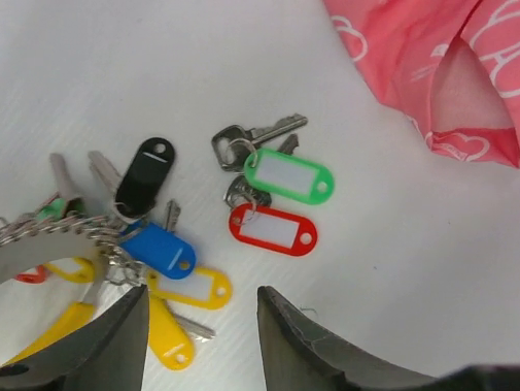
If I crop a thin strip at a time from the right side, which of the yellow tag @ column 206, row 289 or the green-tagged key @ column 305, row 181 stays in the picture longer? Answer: the yellow tag
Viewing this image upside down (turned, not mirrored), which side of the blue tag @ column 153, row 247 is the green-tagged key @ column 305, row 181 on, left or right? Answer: left
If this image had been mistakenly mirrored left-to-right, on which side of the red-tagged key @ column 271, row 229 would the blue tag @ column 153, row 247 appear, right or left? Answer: right
